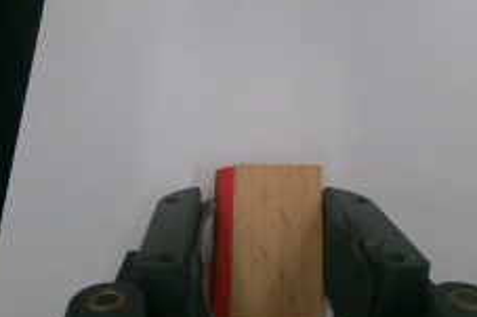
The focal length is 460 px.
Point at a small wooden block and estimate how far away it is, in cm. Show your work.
Location: (274, 246)
Opposite edges: (215, 243), (322, 243)
Apparent span = 322 - 215 = 107 px
True span: about 2.0 cm
Depth = focal length * true span / apparent span = 460 * 2.0 / 107 = 8.6 cm
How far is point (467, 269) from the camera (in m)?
0.113
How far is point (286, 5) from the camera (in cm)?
13.4
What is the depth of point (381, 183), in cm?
11.9
